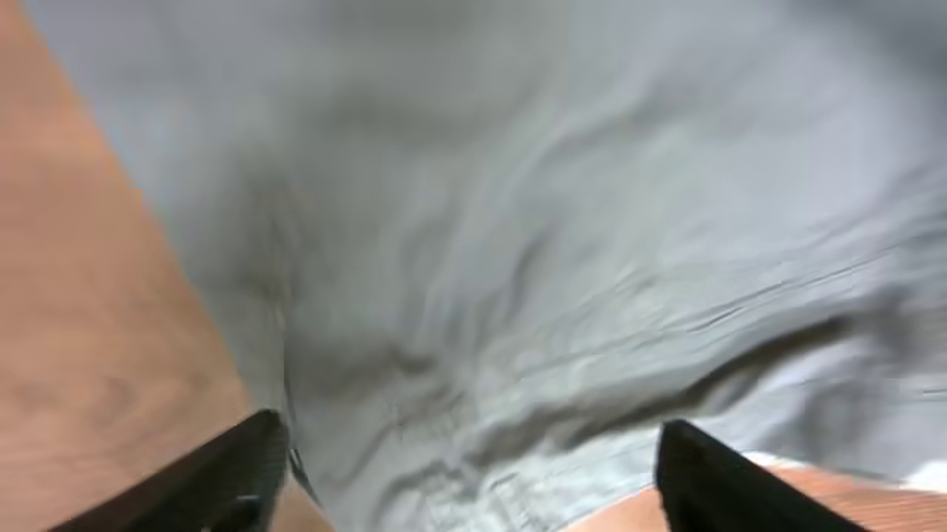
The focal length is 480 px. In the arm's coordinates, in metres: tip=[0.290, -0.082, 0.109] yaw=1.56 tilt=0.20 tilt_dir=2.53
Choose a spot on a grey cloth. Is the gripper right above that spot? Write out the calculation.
Grey cloth: pixel (554, 220)
Spot straight below the gripper: (443, 267)
Error right in the image ≈ 0.047 m
Error up in the image ≈ 0.020 m
Image right, in the arm's axes = (cos(yaw), sin(yaw)) = (cos(1.56), sin(1.56)) = (0.011, 1.000)
Image up, in the arm's axes = (-sin(yaw), cos(yaw)) = (-1.000, 0.011)
Move = error right * image right + error up * image up = 0.047 * (0.011, 1.000) + 0.020 * (-1.000, 0.011) = (-0.019, 0.047) m
New position = tip + move = (0.290, -0.082) + (-0.019, 0.047) = (0.271, -0.035) m
Length of the move = sqrt((-0.019)^2 + 0.047^2) = 0.051 m
Lined up (within 0.02 m)? 0.051 >= 0.02, so no
